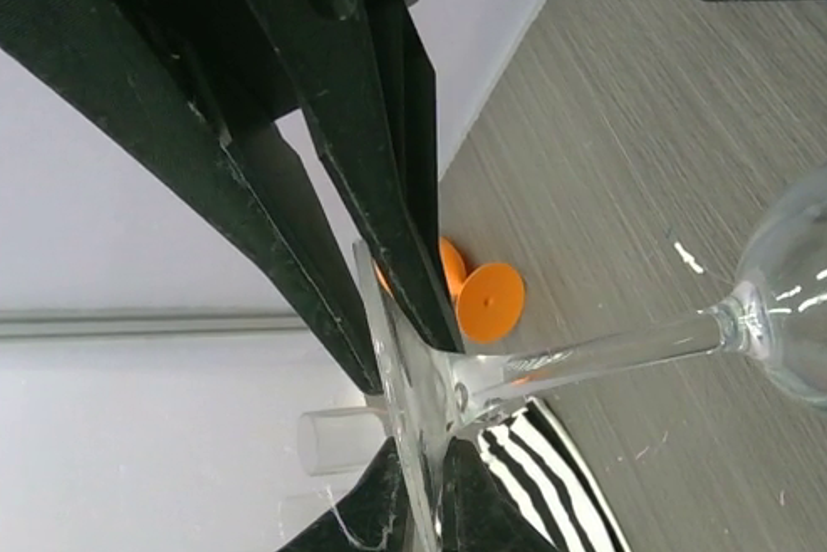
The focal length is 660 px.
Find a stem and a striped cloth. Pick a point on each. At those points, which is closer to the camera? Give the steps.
Stem: pixel (492, 383), depth ≈ 13.3 cm
Striped cloth: pixel (529, 453), depth ≈ 60.2 cm
Comparison: 13.3 < 60.2
Closer to the camera: stem
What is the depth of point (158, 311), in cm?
88.4
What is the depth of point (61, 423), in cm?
79.1
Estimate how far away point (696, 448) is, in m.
0.461
